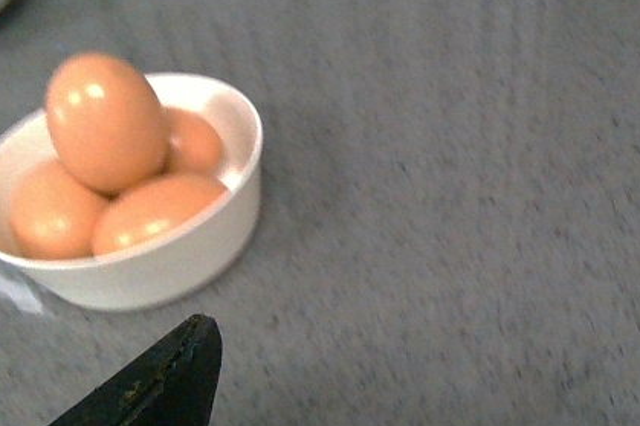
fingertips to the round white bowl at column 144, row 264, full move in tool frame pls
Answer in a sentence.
The fingertips will meet the round white bowl at column 144, row 264 after a gripper-frame move of 10 centimetres to the left, 6 centimetres down and 10 centimetres forward.

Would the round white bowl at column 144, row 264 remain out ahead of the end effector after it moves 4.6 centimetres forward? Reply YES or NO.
YES

